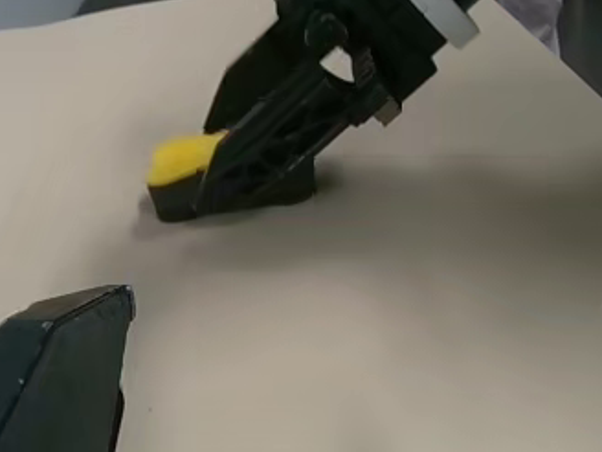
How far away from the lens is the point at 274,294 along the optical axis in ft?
0.800

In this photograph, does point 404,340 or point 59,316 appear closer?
point 59,316

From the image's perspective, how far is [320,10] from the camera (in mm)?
249

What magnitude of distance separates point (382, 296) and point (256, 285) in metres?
0.044

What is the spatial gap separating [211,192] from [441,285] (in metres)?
0.098

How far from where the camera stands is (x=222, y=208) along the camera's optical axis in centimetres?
28.8

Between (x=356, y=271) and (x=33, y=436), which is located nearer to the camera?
(x=33, y=436)

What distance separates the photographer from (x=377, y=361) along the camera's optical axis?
0.214m

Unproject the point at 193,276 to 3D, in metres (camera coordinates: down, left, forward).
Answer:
(0.018, 0.038, 0.260)

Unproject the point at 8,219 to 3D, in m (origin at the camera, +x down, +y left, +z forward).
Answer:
(-0.003, 0.128, 0.319)

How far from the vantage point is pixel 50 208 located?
0.321m

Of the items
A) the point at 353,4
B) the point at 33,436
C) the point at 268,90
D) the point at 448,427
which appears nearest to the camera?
the point at 33,436

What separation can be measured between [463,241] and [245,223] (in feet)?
0.278

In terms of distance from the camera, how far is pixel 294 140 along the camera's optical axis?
10.46 inches

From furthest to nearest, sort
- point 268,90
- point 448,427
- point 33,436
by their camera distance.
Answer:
point 268,90, point 448,427, point 33,436

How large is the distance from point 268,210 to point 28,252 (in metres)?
0.098

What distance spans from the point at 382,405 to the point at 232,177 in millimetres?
114

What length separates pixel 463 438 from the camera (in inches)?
7.39

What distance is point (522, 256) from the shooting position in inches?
9.66

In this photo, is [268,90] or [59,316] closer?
[59,316]

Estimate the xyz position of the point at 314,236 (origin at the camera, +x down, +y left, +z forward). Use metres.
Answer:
(0.004, -0.005, 0.270)

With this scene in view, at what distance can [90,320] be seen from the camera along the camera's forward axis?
8.5 cm

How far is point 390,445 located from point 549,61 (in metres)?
0.261
